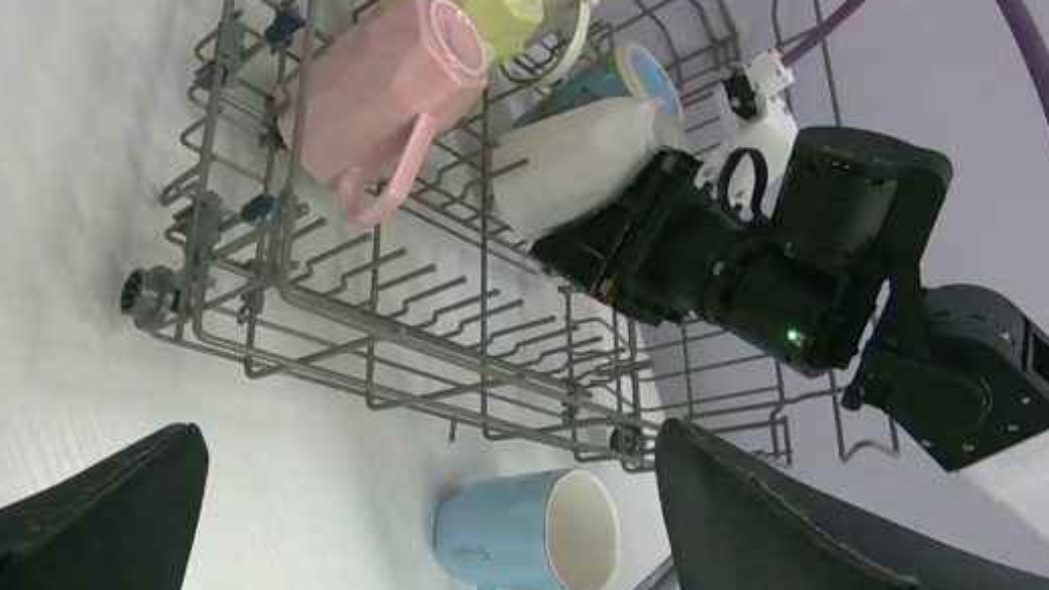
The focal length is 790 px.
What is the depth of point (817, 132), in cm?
38.0
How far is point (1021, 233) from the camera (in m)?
0.64
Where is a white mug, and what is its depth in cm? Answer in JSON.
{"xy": [562, 166], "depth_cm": 50.8}
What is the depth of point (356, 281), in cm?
55.7
